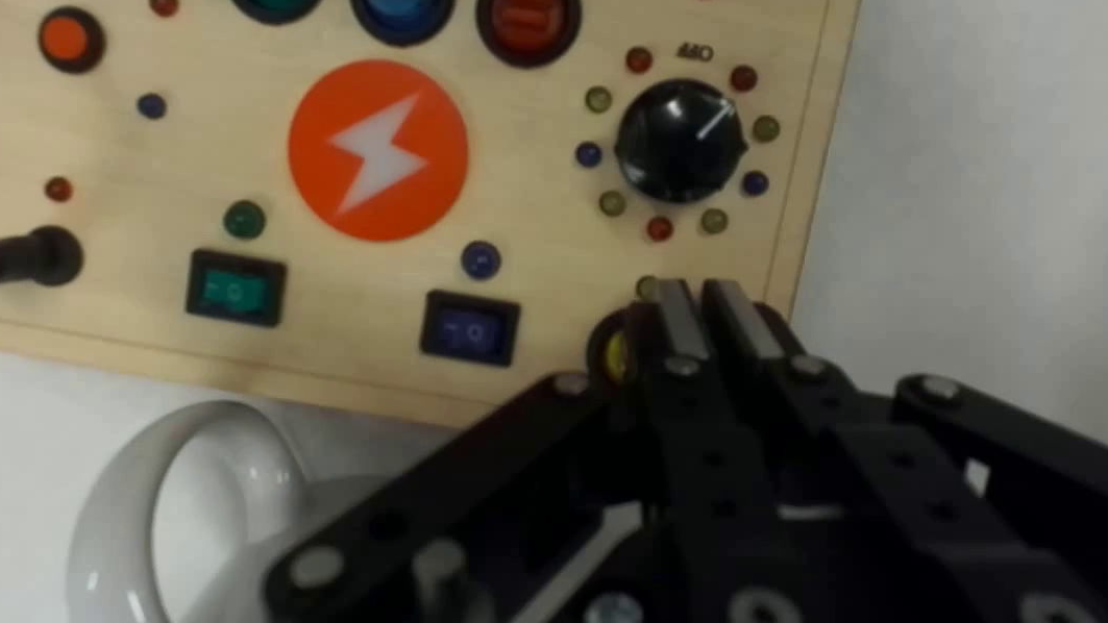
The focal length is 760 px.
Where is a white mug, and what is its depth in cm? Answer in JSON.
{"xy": [290, 506], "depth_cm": 19.0}
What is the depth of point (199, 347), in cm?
17.5
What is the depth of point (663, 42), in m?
0.165
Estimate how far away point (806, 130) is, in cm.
16.6
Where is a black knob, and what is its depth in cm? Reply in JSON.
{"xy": [680, 147], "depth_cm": 15.7}
